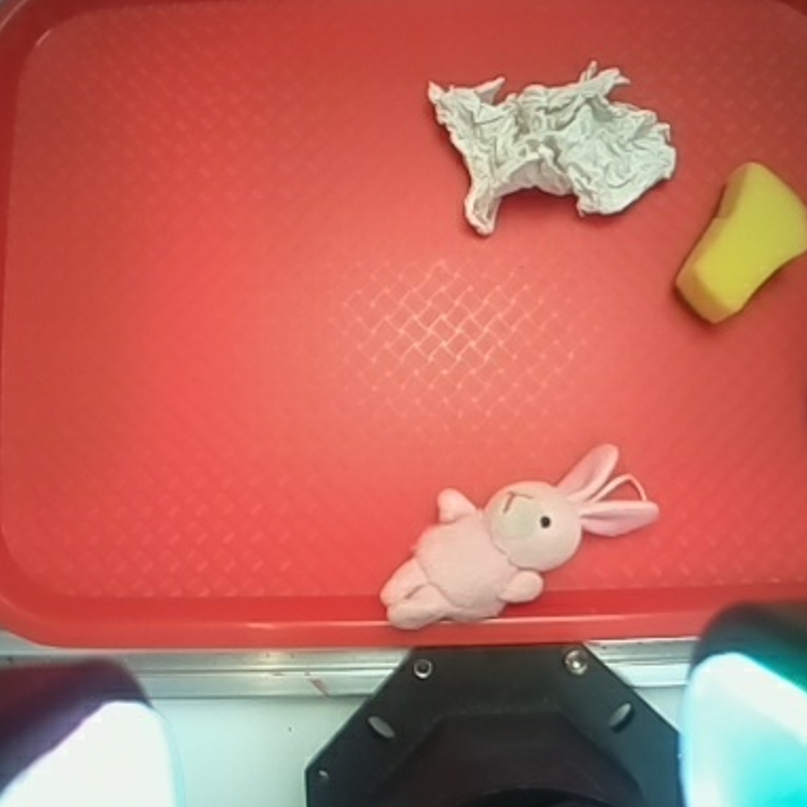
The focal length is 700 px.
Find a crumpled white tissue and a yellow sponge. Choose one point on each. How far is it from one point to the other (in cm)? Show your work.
Crumpled white tissue: pixel (548, 144), depth ≈ 26.1 cm
Yellow sponge: pixel (746, 241), depth ≈ 26.4 cm
Difference in the image plane ≈ 8.5 cm
Depth difference = 26.4 - 26.1 = 0.3 cm
Distance = sqrt(difference in the image plane^2 + depth difference^2) = sqrt(8.5^2 + 0.3^2) = 8.5 cm
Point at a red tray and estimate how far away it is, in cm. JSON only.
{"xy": [222, 326], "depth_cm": 28.3}
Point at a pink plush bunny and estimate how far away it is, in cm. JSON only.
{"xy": [503, 541], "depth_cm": 24.9}
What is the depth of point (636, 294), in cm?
28.7
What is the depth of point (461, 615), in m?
0.26
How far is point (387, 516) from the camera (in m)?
0.28
